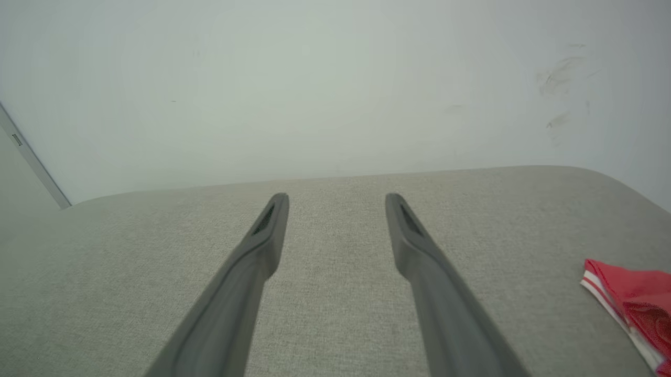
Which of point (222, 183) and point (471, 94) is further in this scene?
point (222, 183)

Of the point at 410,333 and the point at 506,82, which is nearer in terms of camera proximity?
the point at 410,333

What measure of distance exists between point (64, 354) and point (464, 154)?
70.3 cm

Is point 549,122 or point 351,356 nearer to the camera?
point 351,356

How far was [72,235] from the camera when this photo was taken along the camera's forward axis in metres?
0.420

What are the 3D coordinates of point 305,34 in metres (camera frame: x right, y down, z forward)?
(-0.059, -0.306, 0.518)

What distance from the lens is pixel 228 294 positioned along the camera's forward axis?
0.066 m

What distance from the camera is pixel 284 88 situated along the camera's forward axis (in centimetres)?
57.5

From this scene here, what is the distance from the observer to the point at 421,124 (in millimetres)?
574

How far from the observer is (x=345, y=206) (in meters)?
0.377

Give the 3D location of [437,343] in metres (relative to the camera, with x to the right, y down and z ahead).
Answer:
(0.026, 0.040, 0.064)

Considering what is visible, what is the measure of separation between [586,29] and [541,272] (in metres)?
0.504

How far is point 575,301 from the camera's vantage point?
0.671ft

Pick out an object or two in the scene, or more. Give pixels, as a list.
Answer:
- garment (631, 303)

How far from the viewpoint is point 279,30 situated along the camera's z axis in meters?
0.519

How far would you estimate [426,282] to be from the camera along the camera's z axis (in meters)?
0.074

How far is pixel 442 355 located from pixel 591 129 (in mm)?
718

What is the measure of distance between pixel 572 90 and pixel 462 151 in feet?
0.772
